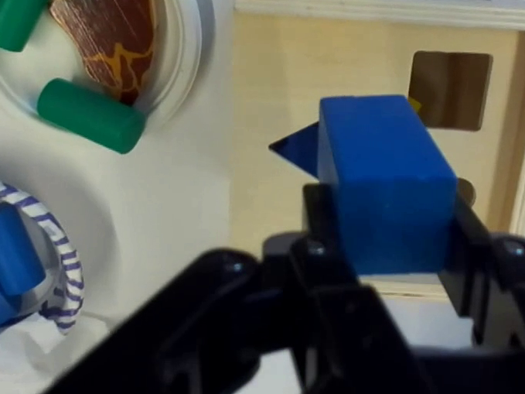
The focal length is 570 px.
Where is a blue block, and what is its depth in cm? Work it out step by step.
Pixel: (390, 189)
Edge pixels: (330, 186), (456, 182)
Apparent size = sqrt((456 - 330)^2 + (186 - 182)^2) = 126 px
Physical size: about 3.2 cm
Depth = focal length * physical size / apparent size = 570 * 3.2 / 126 = 14.5 cm
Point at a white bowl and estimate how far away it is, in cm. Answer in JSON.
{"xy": [187, 35], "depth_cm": 35.6}
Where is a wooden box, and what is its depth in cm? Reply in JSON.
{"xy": [271, 65], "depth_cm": 24.1}
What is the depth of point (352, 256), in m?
0.148
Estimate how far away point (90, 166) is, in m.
0.400
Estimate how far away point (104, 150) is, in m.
0.396
